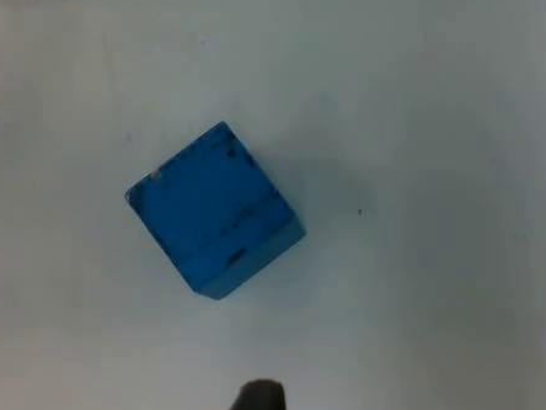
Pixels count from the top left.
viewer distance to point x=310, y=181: 338 mm
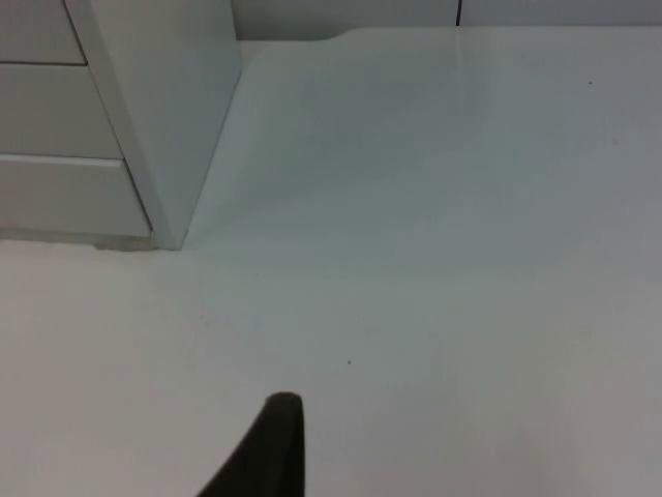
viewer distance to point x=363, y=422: 413 mm
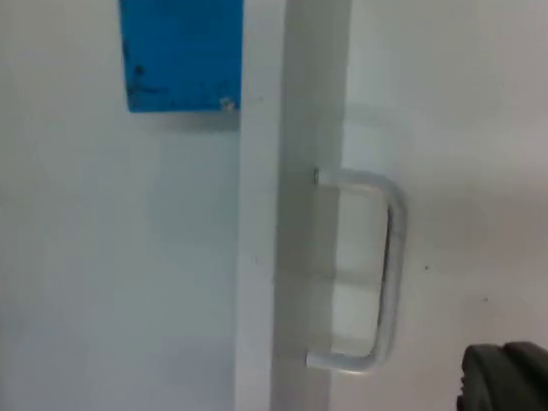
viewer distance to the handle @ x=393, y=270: 222 mm
